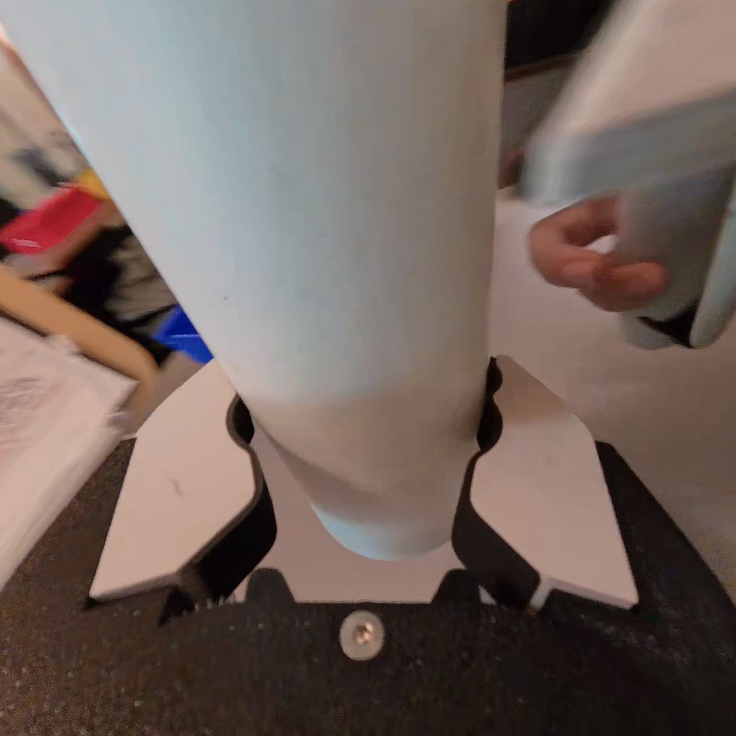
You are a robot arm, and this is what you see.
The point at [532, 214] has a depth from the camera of 415 millimeters.
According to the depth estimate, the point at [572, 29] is 105 millimeters from the camera.
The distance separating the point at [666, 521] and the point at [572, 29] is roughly 126 millimeters.
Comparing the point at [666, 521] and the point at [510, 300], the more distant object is the point at [510, 300].
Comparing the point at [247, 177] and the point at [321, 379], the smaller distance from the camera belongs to the point at [247, 177].
